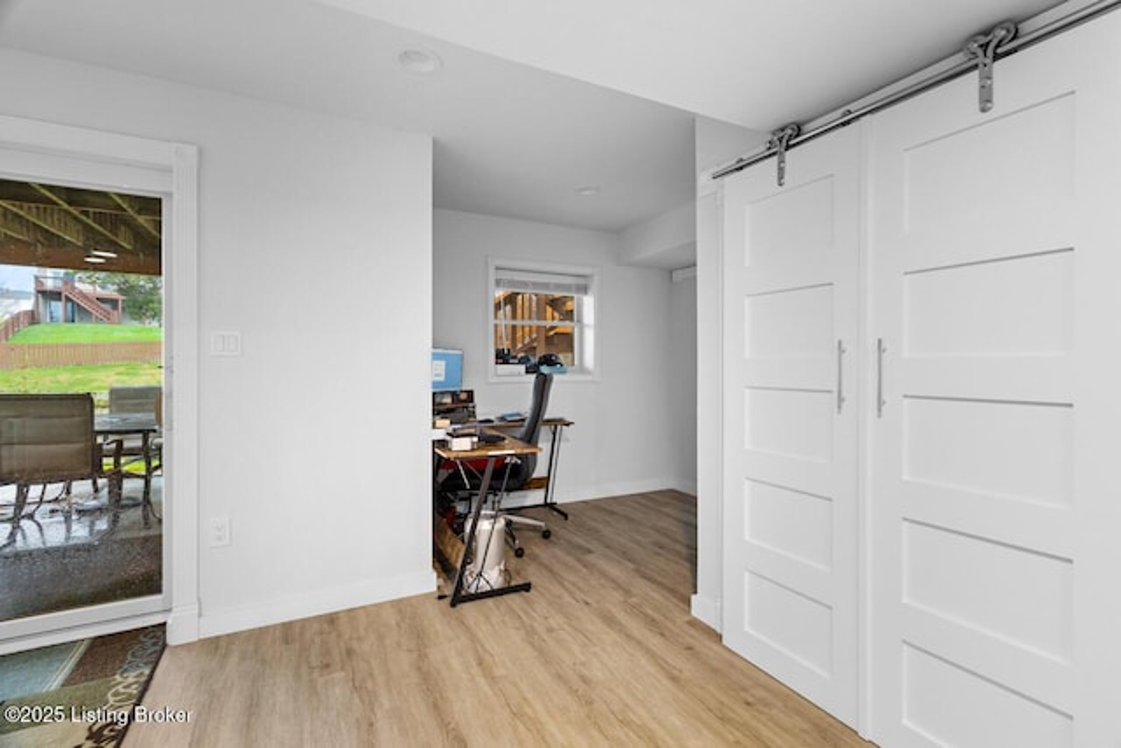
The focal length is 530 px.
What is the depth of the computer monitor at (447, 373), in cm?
395.9
